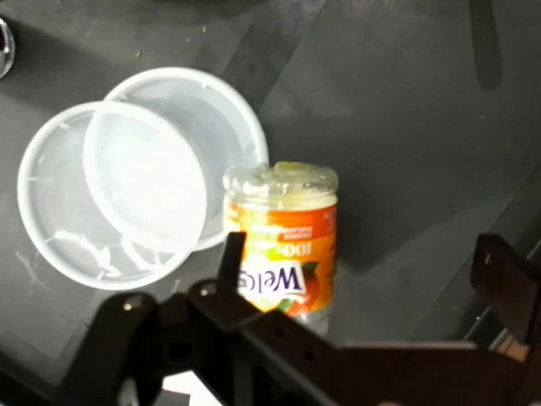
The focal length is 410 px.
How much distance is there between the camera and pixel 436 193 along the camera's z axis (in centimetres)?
25.7

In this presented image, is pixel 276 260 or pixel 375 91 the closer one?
pixel 276 260

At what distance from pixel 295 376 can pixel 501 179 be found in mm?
226

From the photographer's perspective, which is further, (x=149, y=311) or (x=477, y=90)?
(x=477, y=90)

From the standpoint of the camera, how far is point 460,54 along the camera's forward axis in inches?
9.50

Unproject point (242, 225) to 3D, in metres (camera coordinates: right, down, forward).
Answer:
(-0.014, 0.011, 0.208)

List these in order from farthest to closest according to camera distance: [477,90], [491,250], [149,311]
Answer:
[477,90] > [491,250] > [149,311]

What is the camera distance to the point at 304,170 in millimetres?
219

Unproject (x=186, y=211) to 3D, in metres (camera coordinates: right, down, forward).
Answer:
(-0.054, 0.006, 0.270)

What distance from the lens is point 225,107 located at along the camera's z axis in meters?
0.261

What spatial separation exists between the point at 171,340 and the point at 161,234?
6.70 inches

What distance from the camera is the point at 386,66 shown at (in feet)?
0.814

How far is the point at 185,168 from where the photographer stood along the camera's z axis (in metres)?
0.265

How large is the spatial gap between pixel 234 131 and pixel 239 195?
0.070 meters

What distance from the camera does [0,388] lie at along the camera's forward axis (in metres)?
0.310

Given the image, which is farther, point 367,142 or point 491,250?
point 367,142

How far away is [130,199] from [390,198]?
169 millimetres

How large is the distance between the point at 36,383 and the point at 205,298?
0.279m

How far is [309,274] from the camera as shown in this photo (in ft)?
0.685

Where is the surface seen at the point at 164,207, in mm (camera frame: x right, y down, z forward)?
(-69, 3, 273)

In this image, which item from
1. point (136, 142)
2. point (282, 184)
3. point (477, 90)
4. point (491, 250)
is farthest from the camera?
point (136, 142)

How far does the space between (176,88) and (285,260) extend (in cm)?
13.4

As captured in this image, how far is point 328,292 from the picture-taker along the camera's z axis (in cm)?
22.1
